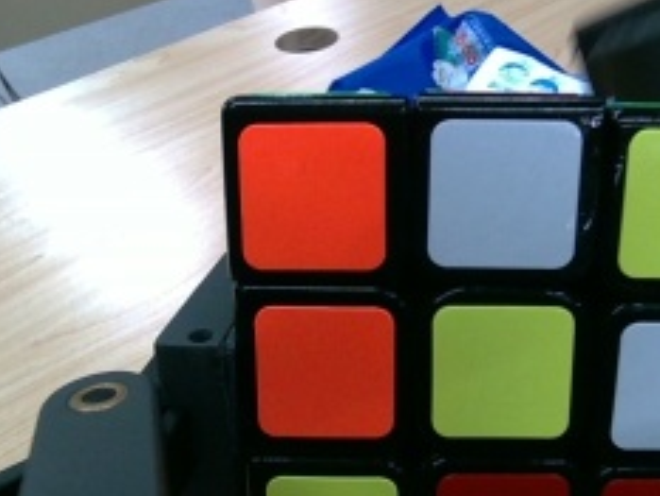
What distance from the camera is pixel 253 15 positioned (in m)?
0.538

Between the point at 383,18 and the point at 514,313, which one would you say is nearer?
the point at 514,313

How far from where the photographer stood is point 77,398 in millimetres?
73

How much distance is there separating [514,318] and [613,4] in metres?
0.494

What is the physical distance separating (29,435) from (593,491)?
221 mm

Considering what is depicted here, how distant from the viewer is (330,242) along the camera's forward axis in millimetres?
70

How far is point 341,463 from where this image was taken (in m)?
0.076

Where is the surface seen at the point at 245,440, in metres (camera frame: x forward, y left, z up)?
(0.077, 0.010, -0.024)

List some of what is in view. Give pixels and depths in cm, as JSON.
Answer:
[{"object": "cube", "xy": [502, 196], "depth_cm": 6.5}]

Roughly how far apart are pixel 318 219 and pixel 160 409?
28 mm

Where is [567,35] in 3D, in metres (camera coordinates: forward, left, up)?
(0.437, -0.175, 0.156)

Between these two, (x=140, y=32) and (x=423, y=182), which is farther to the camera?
(x=140, y=32)

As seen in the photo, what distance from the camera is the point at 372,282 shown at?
70mm

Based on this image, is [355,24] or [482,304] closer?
[482,304]

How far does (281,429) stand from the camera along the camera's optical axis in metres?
0.076

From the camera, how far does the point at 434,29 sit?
1.115 feet

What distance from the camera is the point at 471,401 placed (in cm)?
7.1
